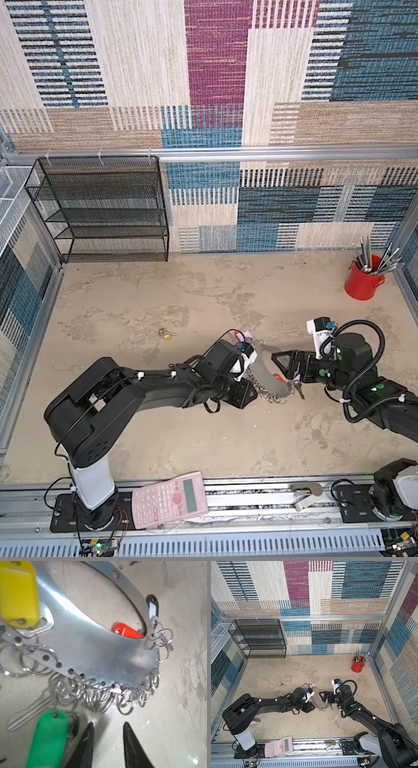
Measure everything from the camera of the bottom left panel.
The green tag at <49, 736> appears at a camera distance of 83 mm.
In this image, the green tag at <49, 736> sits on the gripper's left.
